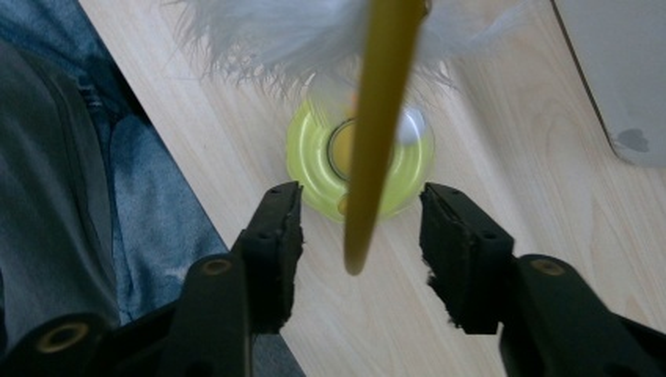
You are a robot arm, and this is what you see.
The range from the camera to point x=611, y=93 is 8.6 in.
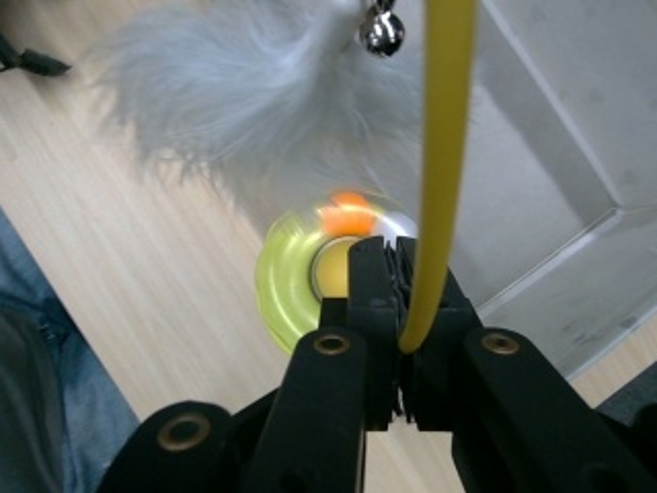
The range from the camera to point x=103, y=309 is 18.0 in.
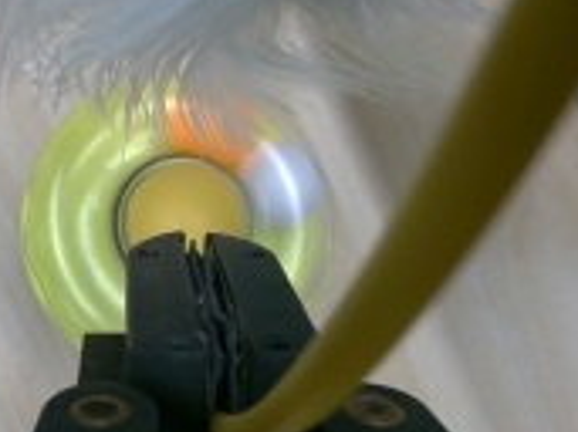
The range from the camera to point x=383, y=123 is 11.0 in.
